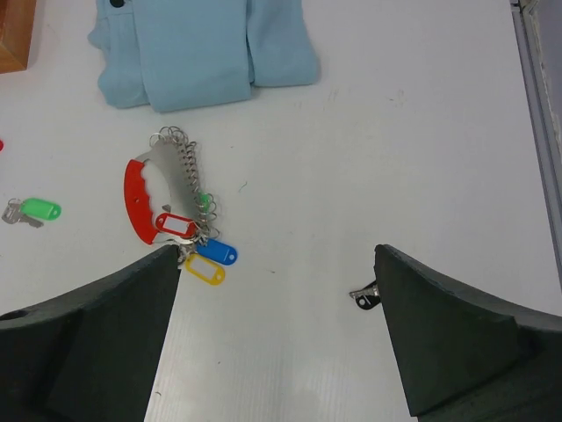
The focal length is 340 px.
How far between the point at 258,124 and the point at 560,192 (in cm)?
38.3

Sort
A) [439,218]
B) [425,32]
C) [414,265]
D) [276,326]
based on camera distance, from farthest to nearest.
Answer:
1. [425,32]
2. [439,218]
3. [276,326]
4. [414,265]

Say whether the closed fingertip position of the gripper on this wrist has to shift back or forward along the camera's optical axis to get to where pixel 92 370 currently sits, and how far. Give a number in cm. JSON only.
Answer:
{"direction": "back", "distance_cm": 6.9}

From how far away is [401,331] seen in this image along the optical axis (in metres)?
0.118

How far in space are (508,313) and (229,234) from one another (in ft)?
1.117

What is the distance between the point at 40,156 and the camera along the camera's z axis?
1.444 feet

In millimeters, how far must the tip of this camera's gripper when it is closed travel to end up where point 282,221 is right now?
254

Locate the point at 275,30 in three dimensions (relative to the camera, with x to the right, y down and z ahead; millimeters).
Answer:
(-8, -249, 467)

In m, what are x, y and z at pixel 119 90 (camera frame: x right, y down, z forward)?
(-0.205, -0.154, 0.433)

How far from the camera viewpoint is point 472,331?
0.075 meters

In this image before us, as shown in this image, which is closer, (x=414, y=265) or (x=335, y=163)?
(x=414, y=265)

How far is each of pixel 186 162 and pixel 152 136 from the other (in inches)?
2.55

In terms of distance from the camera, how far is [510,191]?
16.19 inches

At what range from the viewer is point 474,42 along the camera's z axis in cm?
49.4

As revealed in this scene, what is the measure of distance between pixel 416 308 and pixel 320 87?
41.6 cm

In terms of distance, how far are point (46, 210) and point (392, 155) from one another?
1.410 feet

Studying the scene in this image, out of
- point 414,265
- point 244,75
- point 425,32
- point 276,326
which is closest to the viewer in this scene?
point 414,265

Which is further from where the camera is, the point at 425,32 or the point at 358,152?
the point at 425,32

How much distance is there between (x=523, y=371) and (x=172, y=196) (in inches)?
15.75

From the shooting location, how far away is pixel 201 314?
14.50 inches

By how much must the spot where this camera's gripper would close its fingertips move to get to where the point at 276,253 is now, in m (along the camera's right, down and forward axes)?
(-0.004, 0.030, 0.240)

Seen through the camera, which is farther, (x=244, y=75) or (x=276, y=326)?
(x=244, y=75)

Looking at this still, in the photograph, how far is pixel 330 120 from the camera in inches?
17.75

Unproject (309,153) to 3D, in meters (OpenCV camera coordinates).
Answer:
(0.036, -0.074, 0.434)

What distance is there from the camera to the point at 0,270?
0.389m

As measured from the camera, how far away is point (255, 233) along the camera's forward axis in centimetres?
39.9

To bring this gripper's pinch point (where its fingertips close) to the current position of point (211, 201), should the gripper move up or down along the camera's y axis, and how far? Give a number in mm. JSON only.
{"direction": "up", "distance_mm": 29}
